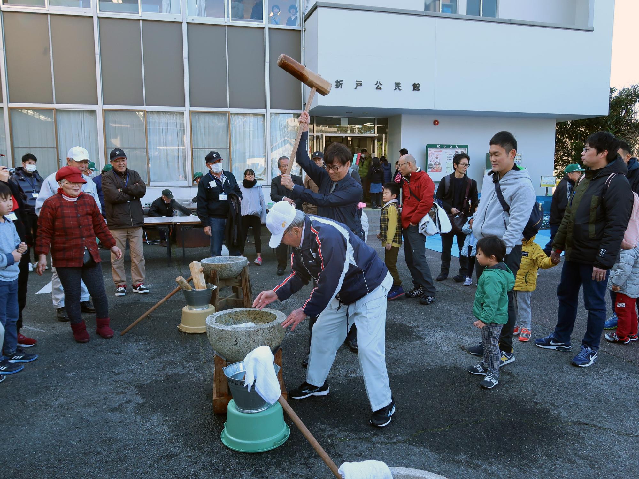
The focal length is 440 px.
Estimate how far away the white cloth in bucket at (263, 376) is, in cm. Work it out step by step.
Edge pixels: (260, 346), (272, 404)
Real size ≈ 32.2 cm
Size in the image = sqrt((272 - 260)^2 + (404 - 346)^2) = 59 px
Distance from the camera = focal length * real size / size in the image = 440 * 32.2 / 59 = 240.1 cm
